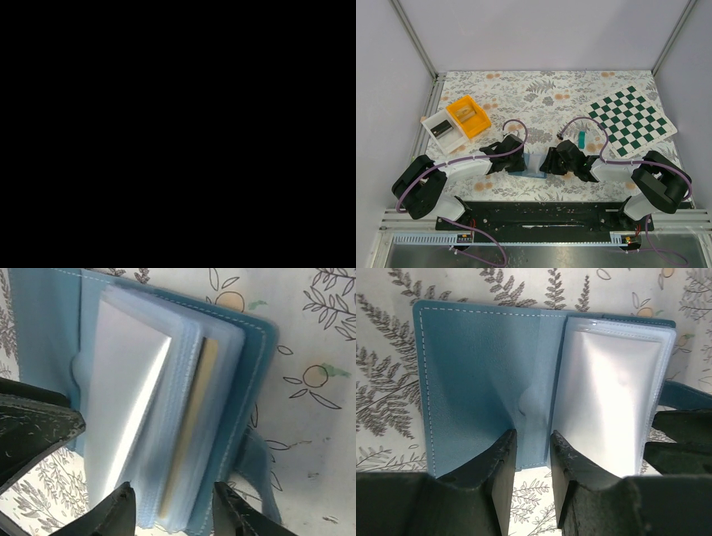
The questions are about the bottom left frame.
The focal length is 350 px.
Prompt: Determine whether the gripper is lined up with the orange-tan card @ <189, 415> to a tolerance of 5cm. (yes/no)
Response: Yes

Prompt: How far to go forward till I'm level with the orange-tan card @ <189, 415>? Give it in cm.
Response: 1.5cm from the fingertips.

